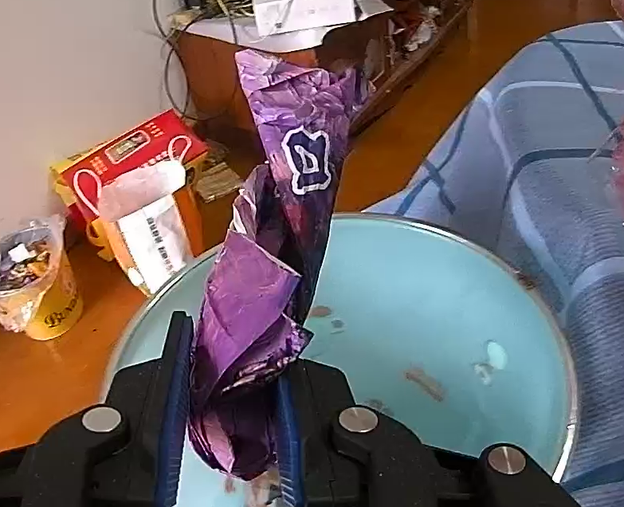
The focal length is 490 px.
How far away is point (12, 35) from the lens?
2.982ft

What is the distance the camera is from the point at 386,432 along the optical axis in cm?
7.8

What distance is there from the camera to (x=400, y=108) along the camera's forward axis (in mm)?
1574

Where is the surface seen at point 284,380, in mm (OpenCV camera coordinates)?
(-5, 25, 95)

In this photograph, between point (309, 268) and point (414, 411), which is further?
point (414, 411)

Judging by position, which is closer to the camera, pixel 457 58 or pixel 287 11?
pixel 287 11

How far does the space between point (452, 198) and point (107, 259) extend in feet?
3.09

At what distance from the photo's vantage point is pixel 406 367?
0.35 metres

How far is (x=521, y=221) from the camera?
0.28 meters

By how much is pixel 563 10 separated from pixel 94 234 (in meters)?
2.76

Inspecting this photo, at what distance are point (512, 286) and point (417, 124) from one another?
1339 mm

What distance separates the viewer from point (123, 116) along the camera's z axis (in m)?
1.27

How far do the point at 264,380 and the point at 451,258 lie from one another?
0.652 ft

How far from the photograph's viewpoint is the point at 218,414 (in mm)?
96

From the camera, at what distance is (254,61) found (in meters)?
0.16

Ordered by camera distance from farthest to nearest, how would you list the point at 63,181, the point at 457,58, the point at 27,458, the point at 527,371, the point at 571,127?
the point at 457,58, the point at 63,181, the point at 571,127, the point at 527,371, the point at 27,458

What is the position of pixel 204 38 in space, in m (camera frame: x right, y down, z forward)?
(-0.284, -0.589, 1.239)

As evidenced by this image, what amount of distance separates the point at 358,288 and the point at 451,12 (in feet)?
6.58

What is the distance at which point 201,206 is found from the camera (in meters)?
1.29

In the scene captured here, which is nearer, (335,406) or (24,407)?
(335,406)

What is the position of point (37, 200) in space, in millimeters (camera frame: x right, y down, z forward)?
(-701, -128, 1118)

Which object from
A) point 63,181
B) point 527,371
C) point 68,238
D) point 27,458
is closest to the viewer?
point 27,458

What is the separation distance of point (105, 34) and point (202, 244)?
62.9cm
